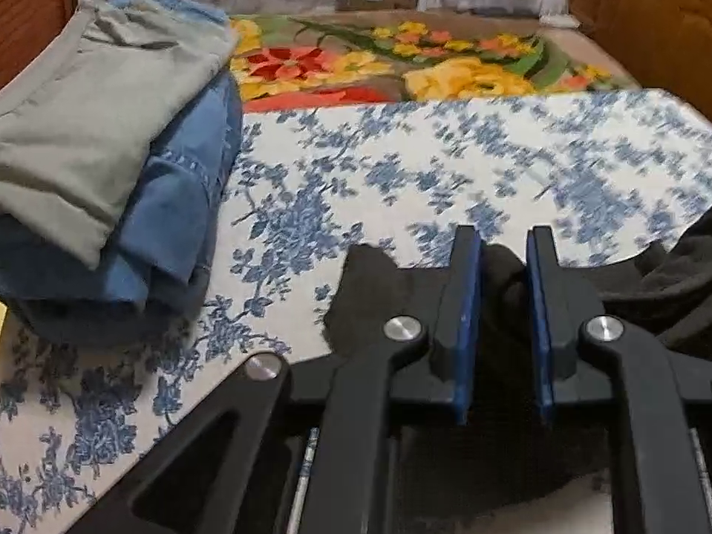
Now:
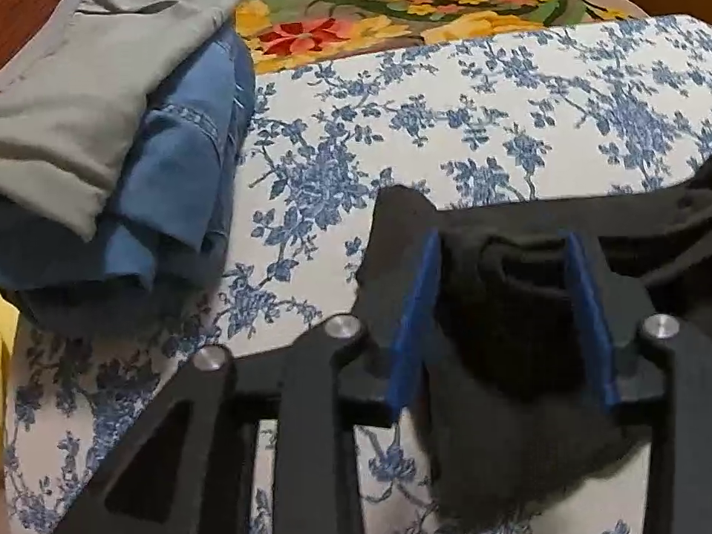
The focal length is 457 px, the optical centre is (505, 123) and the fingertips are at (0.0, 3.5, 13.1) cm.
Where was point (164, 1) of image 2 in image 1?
[166, 40]
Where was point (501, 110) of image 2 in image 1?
[467, 176]
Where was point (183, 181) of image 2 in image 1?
[176, 222]
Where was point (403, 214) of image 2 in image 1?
[371, 268]
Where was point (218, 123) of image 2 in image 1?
[210, 169]
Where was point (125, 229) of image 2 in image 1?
[123, 260]
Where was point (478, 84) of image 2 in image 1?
[449, 148]
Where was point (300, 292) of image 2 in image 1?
[272, 328]
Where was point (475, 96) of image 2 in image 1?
[445, 161]
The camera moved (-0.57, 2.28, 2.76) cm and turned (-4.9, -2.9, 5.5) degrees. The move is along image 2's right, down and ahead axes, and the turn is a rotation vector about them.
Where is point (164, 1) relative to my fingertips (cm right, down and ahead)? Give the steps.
Match in image 1: (166, 40)
Lens distortion: too large to triangulate
Depth by eye ≈ 22.9 cm
Right of the camera ≈ -22.3 cm
Down from the camera ≈ -8.0 cm
Offset = (right, down, depth) - fingertips = (-22.3, -8.0, 22.9) - (0.0, 3.5, 13.1) = (-22.3, -11.5, 9.8) cm
Would closing now pinch that exact spot? no
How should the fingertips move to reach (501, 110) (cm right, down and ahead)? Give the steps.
Match in image 1: (467, 176)
Lens distortion: small
Without the rotation = (467, 176) rotated by (4.9, 2.9, -5.5) degrees = (494, 139)
Disparity in y = 139 - 110 = 29 px
Pixels from centre = 139 - 123 = 16 px
Depth = (focal length · move down - pixels from centre · move ahead) / disparity = (457 · 2.28 - 16 · 2.76) / 29 = (1041.96 - 44.16) / 29 = 997.8 / 29 = 34.4 cm
Right of the camera = (x - centre x) · depth / focal length = (501 - 505) · 34.4 / 457 = -0.3 cm
Down from the camera = (y - centre y) · depth / focal length = (110 - 123) · 34.4 / 457 = -1.0 cm
Offset = (right, down, depth) - fingertips = (-0.3, -1.0, 34.4) - (0.0, 3.5, 13.1) = (-0.3, -4.5, 21.3) cm
Would closing now pinch that exact spot? no
